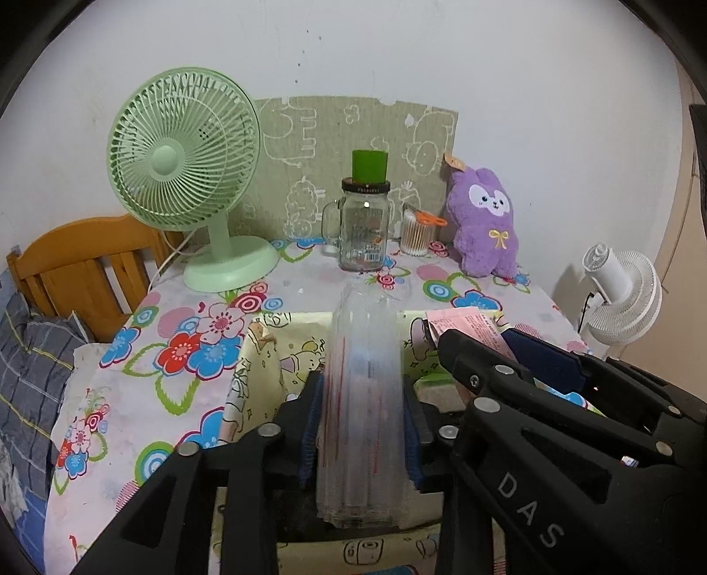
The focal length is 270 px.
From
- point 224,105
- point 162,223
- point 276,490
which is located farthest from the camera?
point 162,223

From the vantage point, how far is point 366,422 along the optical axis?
0.092 metres

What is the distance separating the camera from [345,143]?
0.423m

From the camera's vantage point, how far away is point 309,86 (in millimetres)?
347

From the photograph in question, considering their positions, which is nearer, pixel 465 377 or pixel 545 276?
pixel 465 377

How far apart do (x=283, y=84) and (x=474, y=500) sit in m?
0.544

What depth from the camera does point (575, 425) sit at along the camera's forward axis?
4.8 centimetres

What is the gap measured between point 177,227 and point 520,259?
2.375 feet

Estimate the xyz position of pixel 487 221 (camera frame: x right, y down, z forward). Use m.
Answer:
(0.222, -0.148, 0.407)

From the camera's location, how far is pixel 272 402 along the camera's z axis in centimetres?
18.3

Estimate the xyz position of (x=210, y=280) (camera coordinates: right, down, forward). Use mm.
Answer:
(-219, -43, 368)

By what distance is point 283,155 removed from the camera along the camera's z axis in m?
0.424

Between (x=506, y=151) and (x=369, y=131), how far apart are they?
29.0cm

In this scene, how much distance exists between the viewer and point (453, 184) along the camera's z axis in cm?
44.7

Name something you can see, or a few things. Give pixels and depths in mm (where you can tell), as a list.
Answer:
- clear plastic pack (360, 376)
- basket (260, 354): 172 mm

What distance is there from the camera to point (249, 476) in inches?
2.17

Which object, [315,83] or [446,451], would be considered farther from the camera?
[315,83]

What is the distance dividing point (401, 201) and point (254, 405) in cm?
46.8
